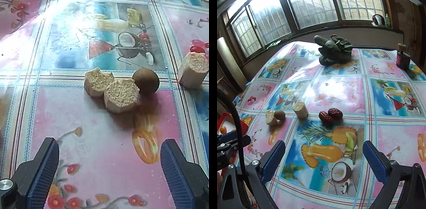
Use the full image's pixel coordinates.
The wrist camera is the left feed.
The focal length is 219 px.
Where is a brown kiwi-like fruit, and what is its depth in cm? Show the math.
Pixel: (146, 80)
Endpoints: (139, 69), (153, 93)
Size in the image = √((153 − 139)² + (93 − 69)²) = 28 px
Physical size ≈ 2.5 cm
Distance from the camera = focal length × physical size ÷ size in the image = 219 × 2.5 ÷ 28 = 19.6 cm
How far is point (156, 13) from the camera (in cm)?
28.0
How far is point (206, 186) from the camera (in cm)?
7.5
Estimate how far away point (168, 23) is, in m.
0.27
